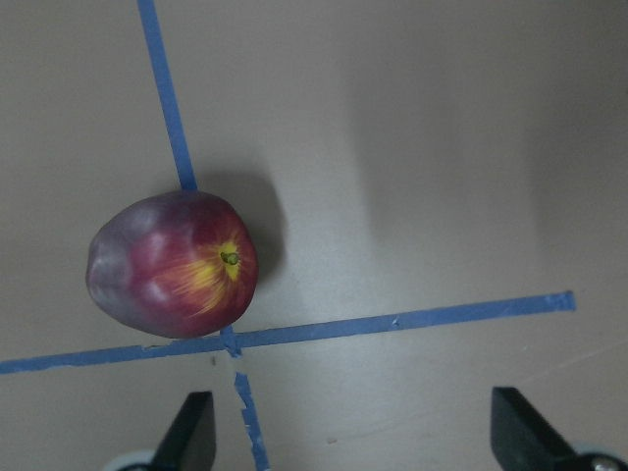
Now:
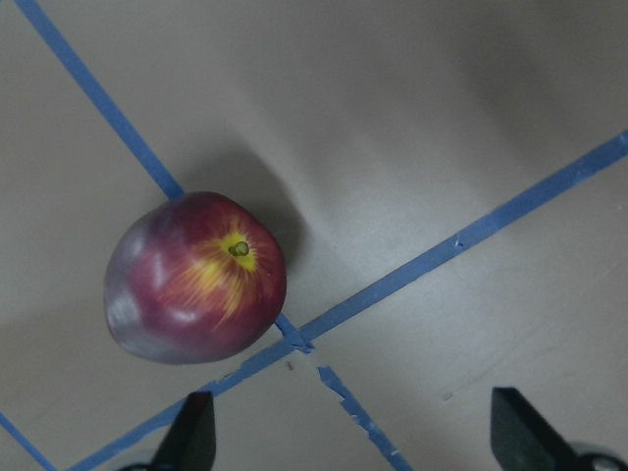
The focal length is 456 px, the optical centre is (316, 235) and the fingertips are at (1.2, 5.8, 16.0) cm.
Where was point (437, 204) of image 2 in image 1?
[393, 285]
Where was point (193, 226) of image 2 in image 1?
[204, 227]
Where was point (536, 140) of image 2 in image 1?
[485, 272]
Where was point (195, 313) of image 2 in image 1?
[179, 300]
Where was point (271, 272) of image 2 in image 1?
[246, 285]
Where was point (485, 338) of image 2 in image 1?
[383, 405]
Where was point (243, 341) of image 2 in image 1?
[200, 333]
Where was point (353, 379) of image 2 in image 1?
[262, 394]
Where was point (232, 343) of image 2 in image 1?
[192, 332]
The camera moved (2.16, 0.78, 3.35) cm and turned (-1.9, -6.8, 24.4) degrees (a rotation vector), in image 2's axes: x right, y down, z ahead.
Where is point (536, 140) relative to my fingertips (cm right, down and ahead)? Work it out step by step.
In image 1: (485, 272)
Lens distortion: small
With the camera's turn undone = (485, 272) rotated by (1.9, 6.8, -24.4) degrees = (545, 170)
Shift in y = 170 − 140 = 30 px
Pixels from centre = 170 − 235 = -65 px
Depth = (focal length × move down − pixels from centre × move ahead) / shift = (456 × 0.78 − (-65) × 3.35) / 30 = (355.68 − (-217.75)) / 30 = 573.43 / 30 = 19.1 cm
Right of the camera = (x − centre x) × depth / focal length = (536 − 316) × 19.1 / 456 = 9.2 cm
Down from the camera = (y − centre y) × depth / focal length = (140 − 235) × 19.1 / 456 = -4.0 cm
From the fingertips = (right, down, depth) − fingertips = (9.2, -4.0, 19.1) − (1.2, 5.8, 16.0) = (8.0, -9.8, 3.1) cm
Between the fingers? no
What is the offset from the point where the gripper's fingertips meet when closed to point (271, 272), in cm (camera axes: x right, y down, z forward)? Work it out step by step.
In image 1: (246, 285)
Lens distortion: small
With the camera's turn undone = (246, 285) rotated by (1.9, 6.8, -24.4) degrees = (323, 283)
Shift in x = 323 − 271 = 52 px
Pixels from centre = 323 − 316 = 7 px
Depth = (focal length × move right − pixels from centre × move ahead) / shift = (456 × 2.16 − 7 × 3.35) / 52 = (984.96 − 23.45) / 52 = 961.51 / 52 = 18.5 cm
Right of the camera = (x − centre x) × depth / focal length = (271 − 316) × 18.5 / 456 = -1.8 cm
Down from the camera = (y − centre y) × depth / focal length = (272 − 235) × 18.5 / 456 = 1.5 cm
From the fingertips = (right, down, depth) − fingertips = (-1.8, 1.5, 18.5) − (1.2, 5.8, 16.0) = (-3.0, -4.3, 2.5) cm
Between the fingers? no
